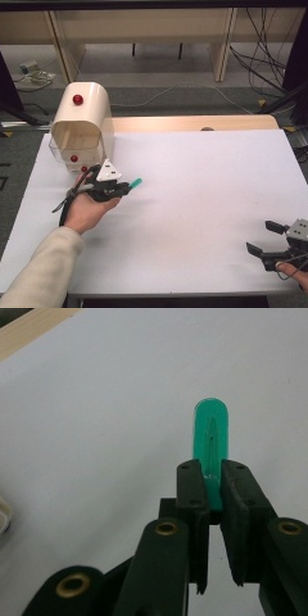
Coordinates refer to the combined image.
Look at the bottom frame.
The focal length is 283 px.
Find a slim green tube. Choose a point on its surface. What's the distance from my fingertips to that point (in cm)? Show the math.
Where the fingertips would meet: at (211, 482), depth ≈ 11.4 cm
Slim green tube: at (211, 447), depth ≈ 12.9 cm
Ahead = object depth - fingertip depth = 12.9 - 11.4 = 1.5 cm
Right of the fingertips ≈ 0.1 cm
Down from the fingertips ≈ -1.5 cm
Straight-line distance = √(ahead² + right² + down²) = √(1.5² + 0.1² + (-1.5)²) = 2.1 cm
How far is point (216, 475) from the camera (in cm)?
12.3
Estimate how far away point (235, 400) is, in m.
0.23
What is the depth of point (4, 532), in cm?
18.1
